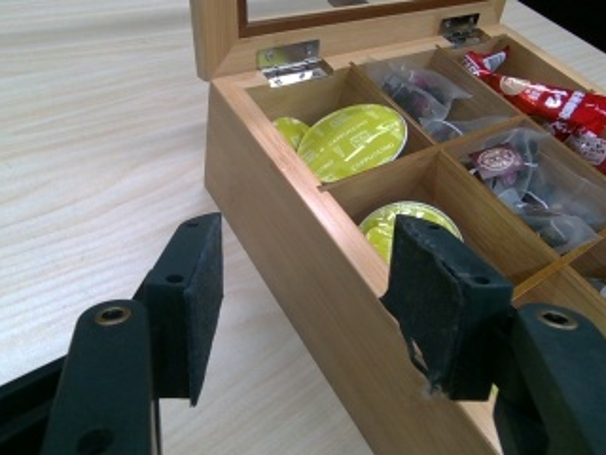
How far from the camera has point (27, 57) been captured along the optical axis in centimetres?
28.5

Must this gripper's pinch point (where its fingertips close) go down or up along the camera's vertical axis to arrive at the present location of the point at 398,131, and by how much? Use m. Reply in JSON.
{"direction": "up", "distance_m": 0.050}

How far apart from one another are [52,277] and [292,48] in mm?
167

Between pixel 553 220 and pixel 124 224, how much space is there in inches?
8.20

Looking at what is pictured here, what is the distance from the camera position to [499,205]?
0.591 ft

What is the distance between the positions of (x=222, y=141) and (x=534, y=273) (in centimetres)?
15.1

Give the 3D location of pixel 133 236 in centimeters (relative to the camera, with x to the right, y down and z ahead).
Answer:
(-9.2, 0.5, 21.6)

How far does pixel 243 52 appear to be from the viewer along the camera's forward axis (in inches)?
7.71

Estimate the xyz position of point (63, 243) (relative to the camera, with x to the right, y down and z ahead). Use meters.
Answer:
(-0.125, 0.008, 0.204)

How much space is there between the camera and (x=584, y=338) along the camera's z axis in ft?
0.218

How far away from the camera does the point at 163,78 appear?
303 millimetres

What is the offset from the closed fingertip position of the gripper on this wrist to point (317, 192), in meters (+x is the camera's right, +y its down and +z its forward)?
(0.004, -0.020, 0.048)

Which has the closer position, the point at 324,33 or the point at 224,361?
the point at 224,361

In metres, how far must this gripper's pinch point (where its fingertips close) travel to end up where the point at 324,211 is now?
0.045

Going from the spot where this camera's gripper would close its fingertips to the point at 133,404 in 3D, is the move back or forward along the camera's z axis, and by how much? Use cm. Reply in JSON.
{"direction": "back", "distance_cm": 6.3}

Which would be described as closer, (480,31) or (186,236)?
(186,236)

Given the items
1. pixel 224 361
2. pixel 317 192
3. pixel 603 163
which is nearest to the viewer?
pixel 317 192

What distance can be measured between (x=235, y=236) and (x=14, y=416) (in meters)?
0.174

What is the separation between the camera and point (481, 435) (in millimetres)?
112

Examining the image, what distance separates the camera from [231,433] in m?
0.170

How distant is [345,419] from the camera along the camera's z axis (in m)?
0.184

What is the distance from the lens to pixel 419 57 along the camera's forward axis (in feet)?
0.824

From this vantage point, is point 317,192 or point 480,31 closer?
point 317,192

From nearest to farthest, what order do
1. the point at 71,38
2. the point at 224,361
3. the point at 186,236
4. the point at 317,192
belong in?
1. the point at 186,236
2. the point at 317,192
3. the point at 224,361
4. the point at 71,38

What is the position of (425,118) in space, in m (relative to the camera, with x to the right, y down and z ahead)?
(0.061, -0.055, 0.211)

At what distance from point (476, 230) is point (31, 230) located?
0.221 m

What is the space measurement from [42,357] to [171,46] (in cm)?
26.2
